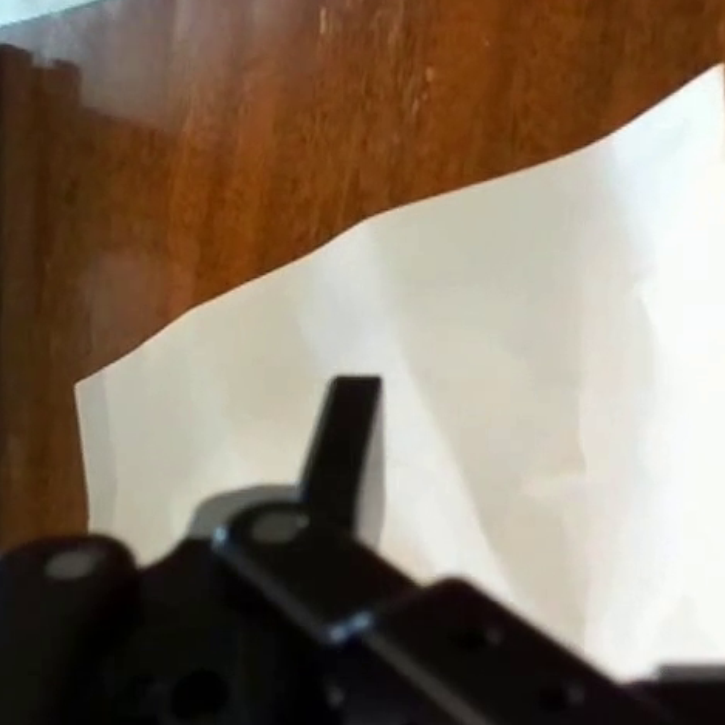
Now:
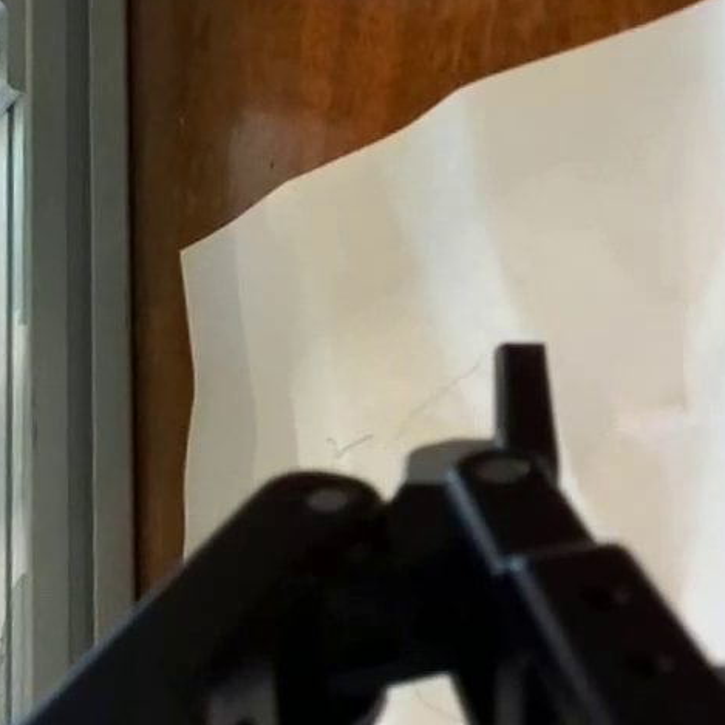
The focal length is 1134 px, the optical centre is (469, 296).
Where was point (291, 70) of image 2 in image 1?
[160, 229]
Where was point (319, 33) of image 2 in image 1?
[187, 199]
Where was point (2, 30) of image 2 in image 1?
out of view
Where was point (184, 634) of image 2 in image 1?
on the gripper
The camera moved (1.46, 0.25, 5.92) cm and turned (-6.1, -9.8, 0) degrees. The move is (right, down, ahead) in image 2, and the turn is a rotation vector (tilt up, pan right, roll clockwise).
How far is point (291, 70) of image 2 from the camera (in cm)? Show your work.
Match in image 1: (160, 229)
Lens distortion: small
Without the rotation = (160, 229) rotated by (6.1, 9.8, 0) degrees = (359, 110)
Disparity in x = 359 - 291 = 68 px
Pixels from centre = 359 - 469 = -110 px
Depth = (focal length * move right - pixels from centre * move ahead) / disparity = (1134 * 1.46 - (-110) * 5.92) / 68 = (1655.64 - (-651.2)) / 68 = 2306.84 / 68 = 33.9 cm
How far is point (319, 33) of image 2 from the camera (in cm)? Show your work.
Match in image 1: (187, 199)
Lens distortion: small
Without the rotation = (187, 199) rotated by (6.1, 9.8, 0) degrees = (384, 80)
Disparity in x = 384 - 319 = 65 px
Pixels from centre = 384 - 469 = -85 px
Depth = (focal length * move right - pixels from centre * move ahead) / disparity = (1134 * 1.46 - (-85) * 5.92) / 65 = (1655.64 - (-503.2)) / 65 = 2158.84 / 65 = 33.2 cm
